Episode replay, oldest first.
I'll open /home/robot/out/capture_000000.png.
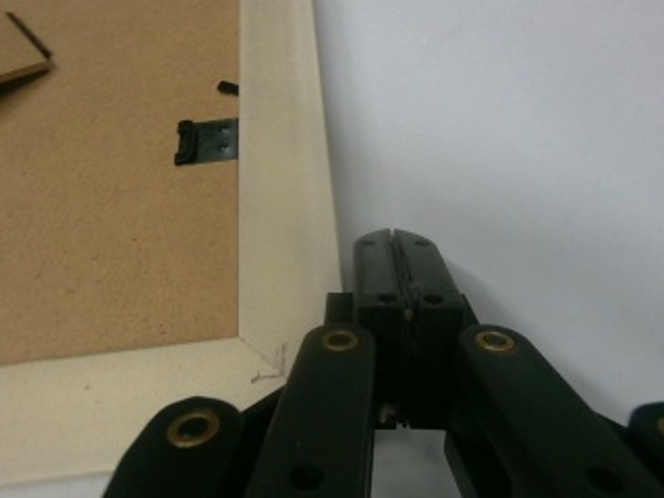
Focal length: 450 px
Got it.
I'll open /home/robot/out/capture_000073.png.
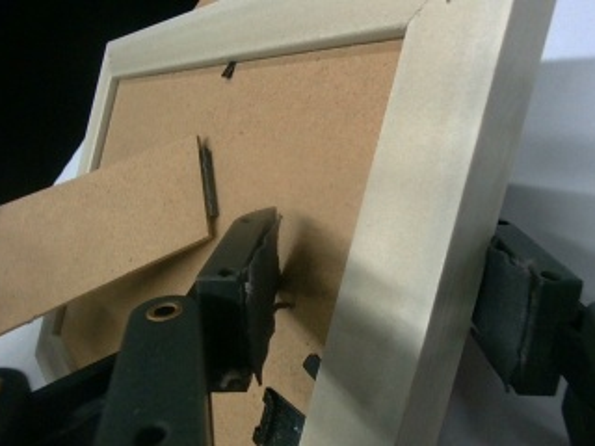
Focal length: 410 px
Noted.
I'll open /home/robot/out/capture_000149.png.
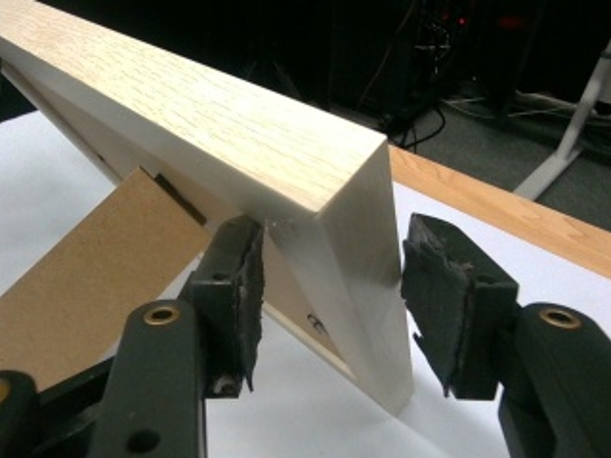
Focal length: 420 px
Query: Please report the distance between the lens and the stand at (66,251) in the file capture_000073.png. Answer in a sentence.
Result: The camera sees the stand at (66,251) in the file capture_000073.png at a depth of 151 mm.
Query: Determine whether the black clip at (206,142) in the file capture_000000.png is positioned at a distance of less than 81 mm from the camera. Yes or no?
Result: no
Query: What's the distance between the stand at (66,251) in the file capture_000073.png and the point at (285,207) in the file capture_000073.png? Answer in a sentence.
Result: The distance of the stand at (66,251) in the file capture_000073.png from the point at (285,207) in the file capture_000073.png is about 94 mm.
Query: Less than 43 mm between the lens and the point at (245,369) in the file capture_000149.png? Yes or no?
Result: no
